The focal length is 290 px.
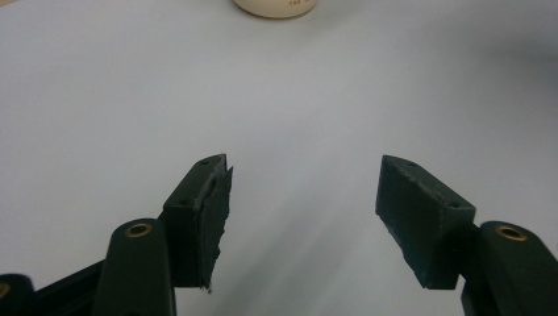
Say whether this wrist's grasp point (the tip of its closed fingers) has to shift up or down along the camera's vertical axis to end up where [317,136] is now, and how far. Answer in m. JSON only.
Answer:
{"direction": "up", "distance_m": 0.024}

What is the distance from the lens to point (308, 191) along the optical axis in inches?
7.75

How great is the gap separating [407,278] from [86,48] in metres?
0.32

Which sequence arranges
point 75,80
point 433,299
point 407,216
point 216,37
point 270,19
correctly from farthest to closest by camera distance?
point 270,19 → point 216,37 → point 75,80 → point 433,299 → point 407,216

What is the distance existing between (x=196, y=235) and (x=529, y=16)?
447mm

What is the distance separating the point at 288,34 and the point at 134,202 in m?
0.21

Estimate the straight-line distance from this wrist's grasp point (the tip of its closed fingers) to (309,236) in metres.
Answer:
0.08

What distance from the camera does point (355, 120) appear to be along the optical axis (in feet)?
0.76

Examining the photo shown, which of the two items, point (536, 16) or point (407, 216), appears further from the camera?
point (536, 16)

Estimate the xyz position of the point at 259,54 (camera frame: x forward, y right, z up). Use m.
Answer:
(0.268, -0.018, 0.097)

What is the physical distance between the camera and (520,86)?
26.7 centimetres

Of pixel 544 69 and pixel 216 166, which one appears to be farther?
pixel 544 69

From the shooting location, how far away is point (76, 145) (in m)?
0.20

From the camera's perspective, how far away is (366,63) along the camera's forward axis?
10.66 inches

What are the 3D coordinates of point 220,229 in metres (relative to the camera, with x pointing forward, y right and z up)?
(0.086, -0.018, -0.022)

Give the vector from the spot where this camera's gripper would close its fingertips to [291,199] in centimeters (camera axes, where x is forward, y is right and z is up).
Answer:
(7.9, -0.1, -2.0)

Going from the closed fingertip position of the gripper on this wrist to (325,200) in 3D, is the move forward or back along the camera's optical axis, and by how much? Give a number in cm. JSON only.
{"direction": "forward", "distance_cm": 8.1}

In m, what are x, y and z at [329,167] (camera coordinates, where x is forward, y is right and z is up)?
(0.208, 0.037, -0.007)

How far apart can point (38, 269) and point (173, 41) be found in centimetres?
20.9

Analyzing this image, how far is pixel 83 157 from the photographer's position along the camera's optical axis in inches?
7.88

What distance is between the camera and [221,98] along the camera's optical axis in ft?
0.78

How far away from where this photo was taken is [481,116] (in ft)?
0.80

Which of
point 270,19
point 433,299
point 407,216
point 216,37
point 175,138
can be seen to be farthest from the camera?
point 270,19

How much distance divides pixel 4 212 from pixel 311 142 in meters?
0.20

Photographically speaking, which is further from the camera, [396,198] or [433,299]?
[433,299]

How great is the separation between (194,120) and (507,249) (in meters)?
0.20

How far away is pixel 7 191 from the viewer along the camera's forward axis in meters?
0.18
